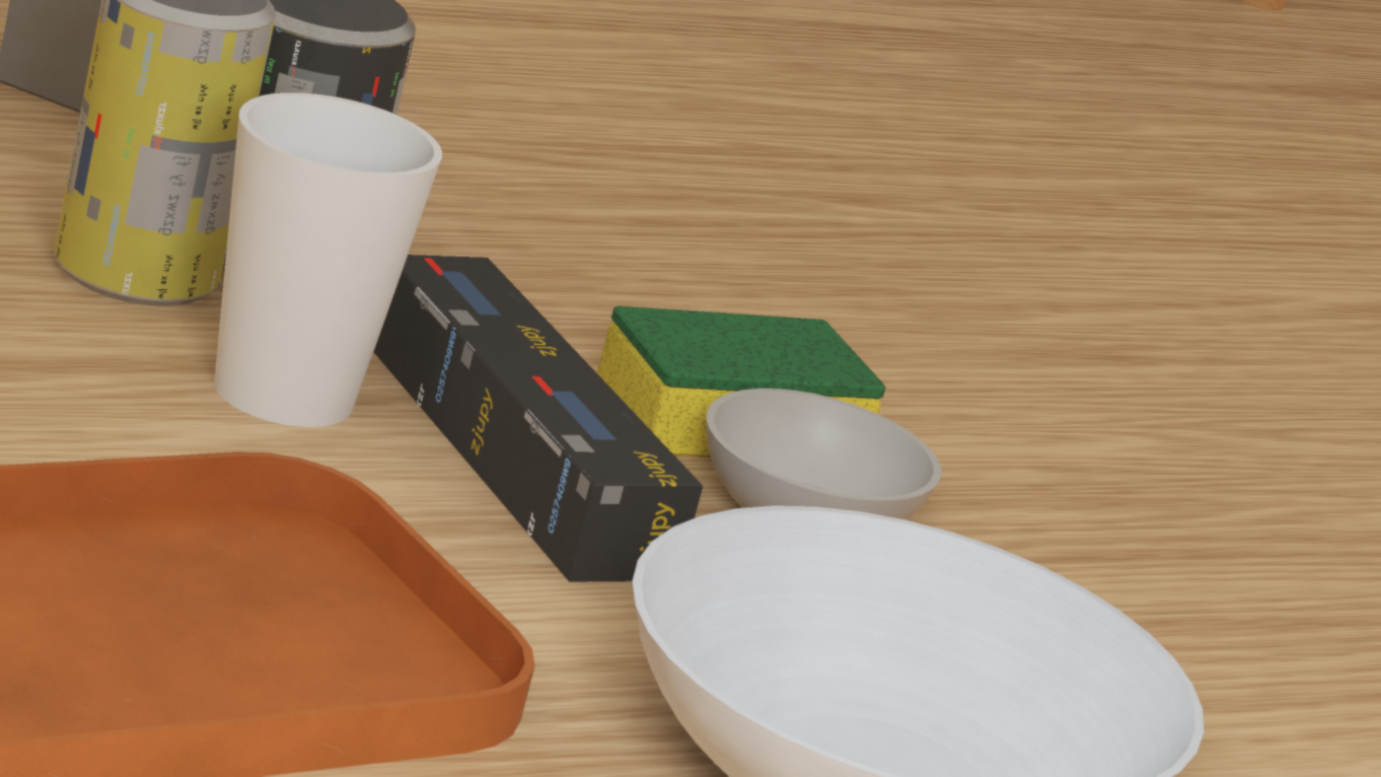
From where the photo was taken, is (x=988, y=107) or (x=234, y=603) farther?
(x=988, y=107)

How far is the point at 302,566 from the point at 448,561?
0.061 meters

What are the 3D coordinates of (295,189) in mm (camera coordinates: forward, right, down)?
(1384, -142, -72)

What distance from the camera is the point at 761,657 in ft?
4.328

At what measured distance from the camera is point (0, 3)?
1770 mm

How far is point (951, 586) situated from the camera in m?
1.348

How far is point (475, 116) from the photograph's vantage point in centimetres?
178.6

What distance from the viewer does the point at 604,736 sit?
127.0 cm

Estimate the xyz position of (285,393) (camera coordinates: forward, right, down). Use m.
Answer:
(1.423, -0.150, 0.002)

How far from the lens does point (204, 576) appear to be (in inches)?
51.10

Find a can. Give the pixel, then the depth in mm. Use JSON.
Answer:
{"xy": [160, 146], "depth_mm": 1467}

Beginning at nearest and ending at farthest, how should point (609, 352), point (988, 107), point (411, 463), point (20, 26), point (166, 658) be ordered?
point (166, 658) < point (411, 463) < point (609, 352) < point (20, 26) < point (988, 107)

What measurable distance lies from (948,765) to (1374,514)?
373mm

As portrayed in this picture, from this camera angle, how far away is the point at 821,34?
2031mm

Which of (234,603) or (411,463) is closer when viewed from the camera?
(234,603)

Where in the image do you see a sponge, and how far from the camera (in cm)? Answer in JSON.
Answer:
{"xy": [721, 362], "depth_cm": 149.2}

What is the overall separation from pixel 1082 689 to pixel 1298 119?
842 millimetres

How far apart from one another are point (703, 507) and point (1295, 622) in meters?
0.236

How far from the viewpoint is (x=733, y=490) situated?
1436mm
